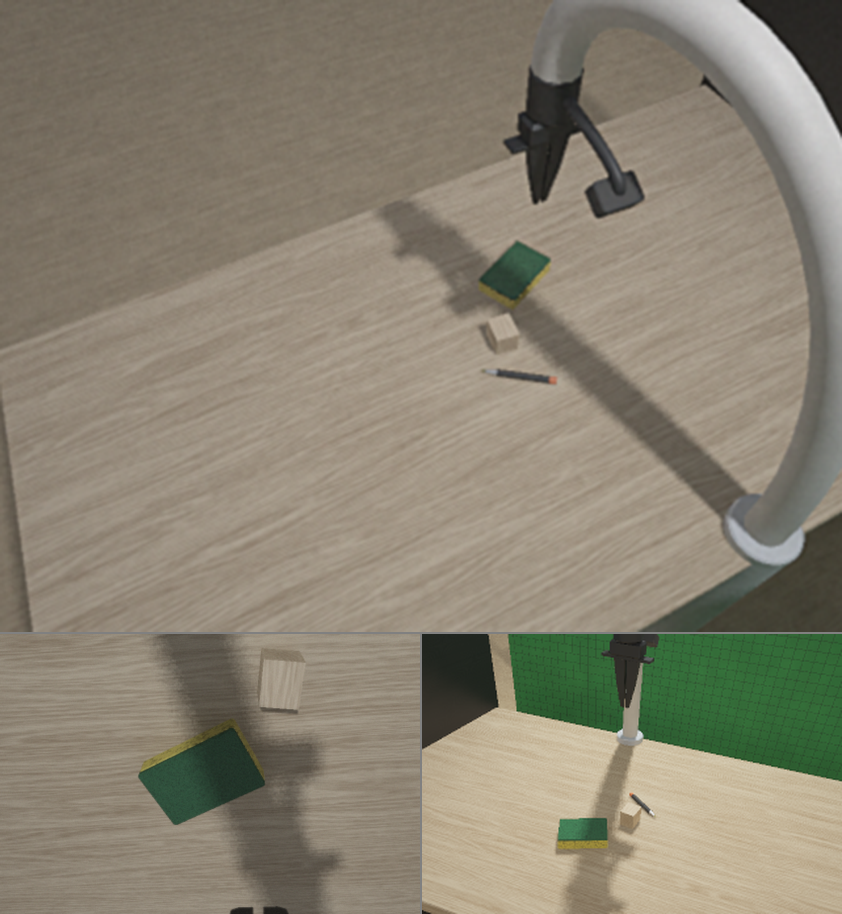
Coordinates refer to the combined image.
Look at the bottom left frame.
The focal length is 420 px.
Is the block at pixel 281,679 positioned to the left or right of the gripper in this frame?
right
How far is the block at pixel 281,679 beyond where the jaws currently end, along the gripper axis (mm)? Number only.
250
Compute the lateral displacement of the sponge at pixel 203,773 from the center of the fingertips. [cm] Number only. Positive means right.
-4.1
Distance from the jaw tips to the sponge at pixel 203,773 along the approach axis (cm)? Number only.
25.9
